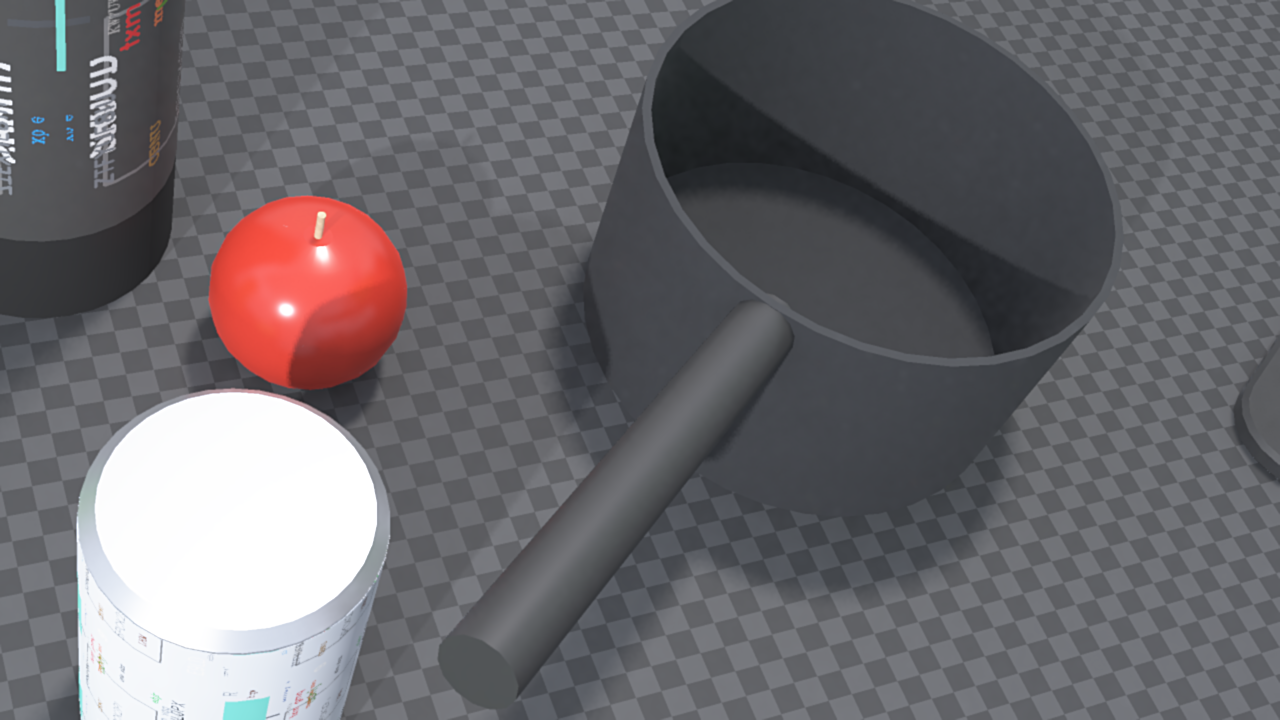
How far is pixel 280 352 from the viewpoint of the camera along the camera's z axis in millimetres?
522

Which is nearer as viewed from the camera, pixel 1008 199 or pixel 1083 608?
pixel 1083 608

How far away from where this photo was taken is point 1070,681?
0.569 m

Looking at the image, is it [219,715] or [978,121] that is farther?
[978,121]

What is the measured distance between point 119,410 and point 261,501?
0.499 ft

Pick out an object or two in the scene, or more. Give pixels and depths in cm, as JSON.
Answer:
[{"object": "can", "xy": [226, 562], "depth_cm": 39.3}]

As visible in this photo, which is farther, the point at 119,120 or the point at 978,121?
the point at 978,121

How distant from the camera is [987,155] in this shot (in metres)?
0.632

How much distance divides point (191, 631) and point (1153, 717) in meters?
0.340

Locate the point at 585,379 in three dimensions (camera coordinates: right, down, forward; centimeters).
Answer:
(-1.9, 0.7, 59.1)

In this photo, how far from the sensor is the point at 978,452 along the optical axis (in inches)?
23.50

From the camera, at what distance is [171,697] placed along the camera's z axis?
40.5cm

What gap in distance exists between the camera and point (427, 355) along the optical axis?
0.580 meters

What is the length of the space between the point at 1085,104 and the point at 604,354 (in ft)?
0.960

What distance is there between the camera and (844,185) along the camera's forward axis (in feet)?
2.223

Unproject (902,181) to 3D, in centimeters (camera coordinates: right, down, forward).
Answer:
(10.5, -7.1, 66.5)

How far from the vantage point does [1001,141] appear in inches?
24.60

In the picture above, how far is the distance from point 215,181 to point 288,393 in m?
0.094
